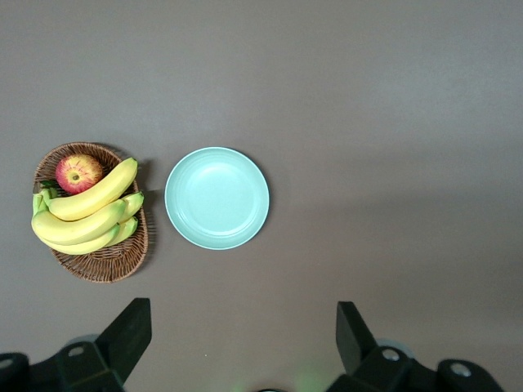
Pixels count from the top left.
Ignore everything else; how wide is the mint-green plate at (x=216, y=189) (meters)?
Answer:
0.197 m.
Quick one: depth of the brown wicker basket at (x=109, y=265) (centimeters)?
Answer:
64.5 cm.
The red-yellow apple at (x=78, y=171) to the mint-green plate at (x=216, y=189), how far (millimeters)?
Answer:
243 mm.
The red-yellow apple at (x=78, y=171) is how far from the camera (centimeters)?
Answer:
54.8 cm.
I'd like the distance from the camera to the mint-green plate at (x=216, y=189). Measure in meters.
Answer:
0.616 m.
